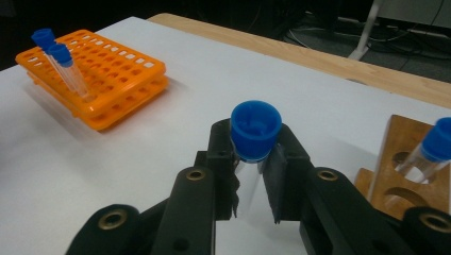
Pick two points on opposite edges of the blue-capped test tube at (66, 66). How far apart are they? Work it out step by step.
True span ≈ 6.5 cm
Endpoints: (55, 45), (85, 100)
Span in the image = √((85 - 55)² + (100 - 45)²) = 63 px
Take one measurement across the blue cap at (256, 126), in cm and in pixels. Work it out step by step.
True span ≈ 2.3 cm
Endpoints: (256, 101), (256, 160)
Span in the image = 160 - 101 = 59 px
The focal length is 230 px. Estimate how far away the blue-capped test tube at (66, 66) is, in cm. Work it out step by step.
Distance from the camera = focal length · true span / span in the image = 230 · 6.5 / 63 = 23.7 cm
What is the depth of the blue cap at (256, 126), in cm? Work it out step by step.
Distance from the camera = focal length · true span / span in the image = 230 · 2.3 / 59 = 9.0 cm
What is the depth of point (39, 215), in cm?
22.7
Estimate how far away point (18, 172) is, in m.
0.265
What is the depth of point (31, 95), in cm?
37.3
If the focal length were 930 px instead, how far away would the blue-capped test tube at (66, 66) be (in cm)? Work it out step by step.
Distance from the camera = focal length · true span / span in the image = 930 · 6.5 / 63 = 96.0 cm
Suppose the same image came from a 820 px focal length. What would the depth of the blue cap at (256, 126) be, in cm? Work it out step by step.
Distance from the camera = focal length · true span / span in the image = 820 · 2.3 / 59 = 32.0 cm
